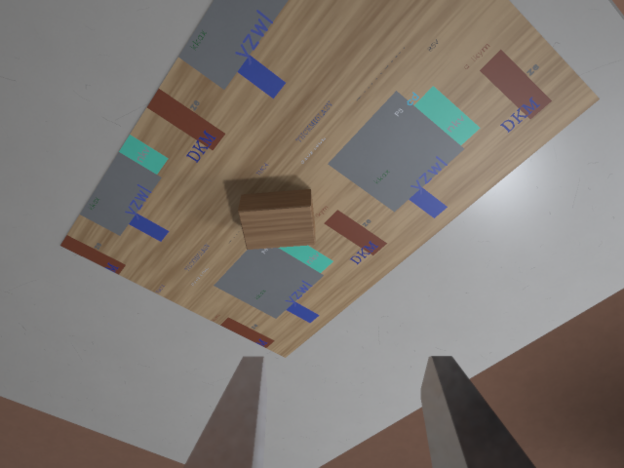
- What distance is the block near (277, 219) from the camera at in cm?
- The block near (277, 219) is at a depth of 41.6 cm.
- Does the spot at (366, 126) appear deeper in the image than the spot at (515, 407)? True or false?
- False.
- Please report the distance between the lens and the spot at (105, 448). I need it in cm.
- The range from the camera to the spot at (105, 448) is 248.5 cm.
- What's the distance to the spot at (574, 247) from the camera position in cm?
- Along the camera's viewing axis, the spot at (574, 247) is 46.9 cm out.
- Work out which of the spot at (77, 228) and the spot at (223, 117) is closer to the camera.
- The spot at (77, 228) and the spot at (223, 117) differ in depth, and the closer of them is the spot at (223, 117).
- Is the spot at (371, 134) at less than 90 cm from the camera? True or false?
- True.
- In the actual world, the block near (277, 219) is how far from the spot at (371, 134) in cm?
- The spot at (371, 134) lies at a distance from the block near (277, 219) of about 10.6 cm.
